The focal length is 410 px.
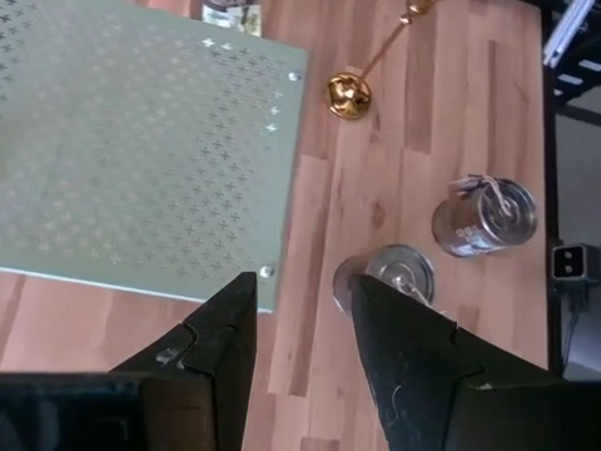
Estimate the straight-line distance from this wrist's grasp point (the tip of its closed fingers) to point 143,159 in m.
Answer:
0.235

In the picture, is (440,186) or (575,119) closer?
(440,186)

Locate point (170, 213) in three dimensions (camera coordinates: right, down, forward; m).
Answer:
(-0.097, -0.009, 0.296)

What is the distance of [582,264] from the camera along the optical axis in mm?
529

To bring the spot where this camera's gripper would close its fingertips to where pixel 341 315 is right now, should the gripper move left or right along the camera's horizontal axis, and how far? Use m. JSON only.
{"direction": "right", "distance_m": 0.045}

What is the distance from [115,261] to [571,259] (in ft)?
1.799

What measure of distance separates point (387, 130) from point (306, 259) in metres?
0.212

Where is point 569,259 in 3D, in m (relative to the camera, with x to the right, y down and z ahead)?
(0.347, 0.045, 0.548)

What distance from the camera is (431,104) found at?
0.584 metres

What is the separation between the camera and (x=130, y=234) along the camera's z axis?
0.284m

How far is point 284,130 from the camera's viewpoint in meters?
0.338

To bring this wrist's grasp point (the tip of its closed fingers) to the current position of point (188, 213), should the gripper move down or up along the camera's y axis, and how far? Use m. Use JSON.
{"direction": "up", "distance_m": 0.029}

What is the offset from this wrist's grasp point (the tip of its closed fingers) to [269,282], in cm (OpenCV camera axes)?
(-2.6, 2.3, 19.7)

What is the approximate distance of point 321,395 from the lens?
1.478ft

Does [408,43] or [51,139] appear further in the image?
[408,43]

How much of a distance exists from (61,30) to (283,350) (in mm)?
366

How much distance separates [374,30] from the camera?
0.584 metres

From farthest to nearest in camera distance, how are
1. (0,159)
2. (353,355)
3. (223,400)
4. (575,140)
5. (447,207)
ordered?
(575,140) → (447,207) → (353,355) → (0,159) → (223,400)

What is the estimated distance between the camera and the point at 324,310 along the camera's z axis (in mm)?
473

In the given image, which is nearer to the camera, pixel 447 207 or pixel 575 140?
pixel 447 207

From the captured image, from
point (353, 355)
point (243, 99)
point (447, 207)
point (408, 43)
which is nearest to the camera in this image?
point (243, 99)

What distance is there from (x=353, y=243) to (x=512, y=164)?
281mm

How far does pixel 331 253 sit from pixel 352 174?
107 mm

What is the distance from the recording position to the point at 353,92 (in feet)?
1.749

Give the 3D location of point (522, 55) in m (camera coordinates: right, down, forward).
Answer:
(0.345, -0.265, 0.657)

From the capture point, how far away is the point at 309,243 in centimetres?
48.6

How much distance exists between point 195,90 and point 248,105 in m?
0.044
